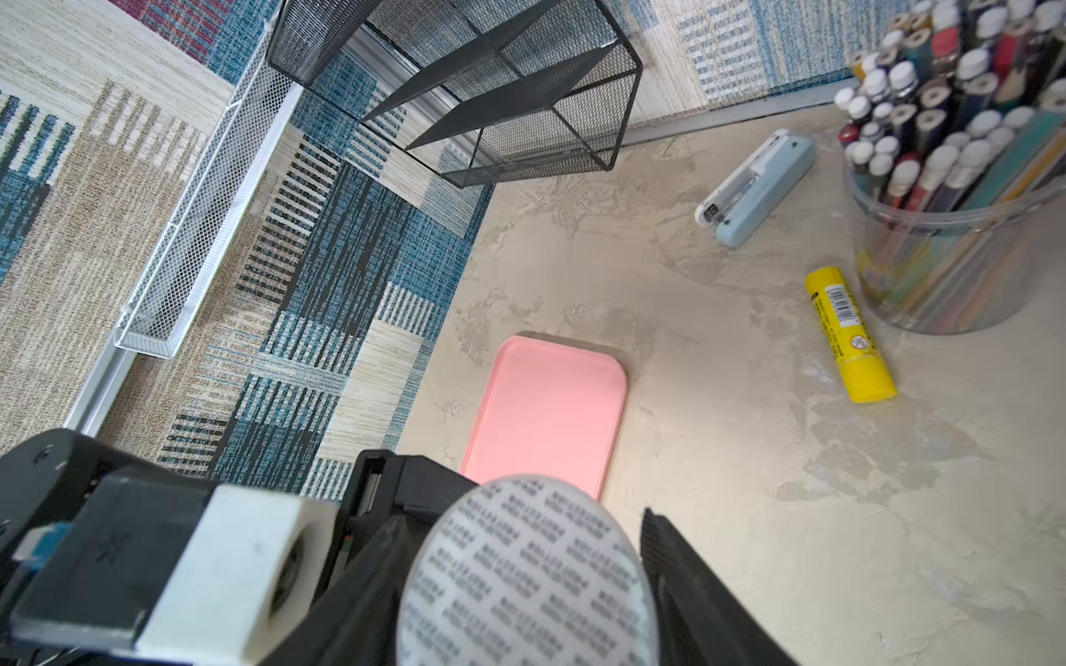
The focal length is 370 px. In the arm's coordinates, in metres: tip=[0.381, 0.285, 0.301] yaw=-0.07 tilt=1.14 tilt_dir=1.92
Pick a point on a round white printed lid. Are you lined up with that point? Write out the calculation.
Round white printed lid: pixel (524, 583)
Spot straight below the gripper: (528, 543)
Gap right in the picture: about 0.017 m
Gap up in the picture: about -0.007 m
Picture right, in the arm's axes = (cos(yaw), sin(yaw)) = (cos(-0.07), sin(-0.07)) = (0.998, -0.070)
Picture up, in the arm's axes = (-sin(yaw), cos(yaw)) = (0.070, 0.998)
Move = gap right * picture right + gap up * picture up = 0.017 * (0.998, -0.070) + (-0.007) * (0.070, 0.998) = (0.016, -0.008) m
Target = tip + move = (0.381, 0.285) + (0.016, -0.008) = (0.397, 0.277) m
Length of the move = sqrt(0.016^2 + (-0.008)^2) = 0.018 m
Lined up (within 0.02 m)? 0.018 < 0.02, so yes
